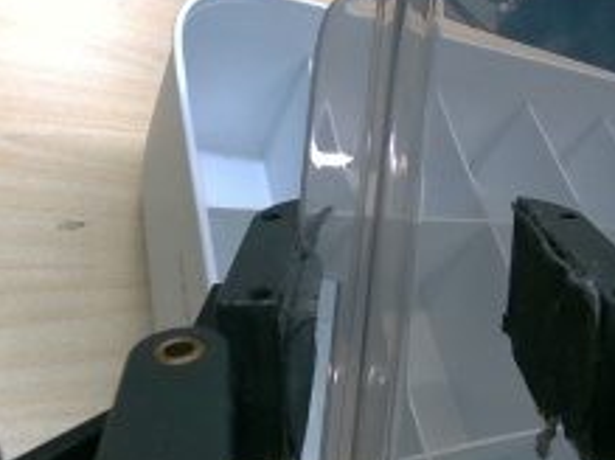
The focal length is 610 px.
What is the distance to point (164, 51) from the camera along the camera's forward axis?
29.3 cm

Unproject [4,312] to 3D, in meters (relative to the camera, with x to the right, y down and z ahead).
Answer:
(-0.094, 0.026, 0.202)

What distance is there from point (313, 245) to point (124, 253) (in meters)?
0.16

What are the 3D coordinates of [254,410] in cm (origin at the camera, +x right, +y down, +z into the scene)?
(-0.6, 2.2, 7.7)

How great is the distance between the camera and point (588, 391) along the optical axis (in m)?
0.07

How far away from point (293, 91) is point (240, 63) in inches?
0.98

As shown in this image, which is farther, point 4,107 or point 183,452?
point 4,107

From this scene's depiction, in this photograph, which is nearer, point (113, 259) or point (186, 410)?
point (186, 410)

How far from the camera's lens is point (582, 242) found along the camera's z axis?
0.08 meters

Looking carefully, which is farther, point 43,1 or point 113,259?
point 43,1

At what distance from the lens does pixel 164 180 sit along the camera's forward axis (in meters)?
0.20

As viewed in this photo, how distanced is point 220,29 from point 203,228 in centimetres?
9.7

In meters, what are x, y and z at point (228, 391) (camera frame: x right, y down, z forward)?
(-0.008, 0.017, 0.066)

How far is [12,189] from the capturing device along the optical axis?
0.23 meters

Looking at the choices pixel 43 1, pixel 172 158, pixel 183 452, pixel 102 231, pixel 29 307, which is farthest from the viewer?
pixel 43 1

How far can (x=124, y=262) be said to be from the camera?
22.8cm

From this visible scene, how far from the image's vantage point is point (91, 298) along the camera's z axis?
0.708ft

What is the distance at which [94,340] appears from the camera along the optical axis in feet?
0.68

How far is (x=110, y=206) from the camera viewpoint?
0.24 meters

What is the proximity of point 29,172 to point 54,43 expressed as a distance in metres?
0.07

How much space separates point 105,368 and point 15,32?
0.496ft

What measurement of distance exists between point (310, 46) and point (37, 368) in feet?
0.48

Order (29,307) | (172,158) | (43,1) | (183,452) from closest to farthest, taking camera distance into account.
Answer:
(183,452), (172,158), (29,307), (43,1)
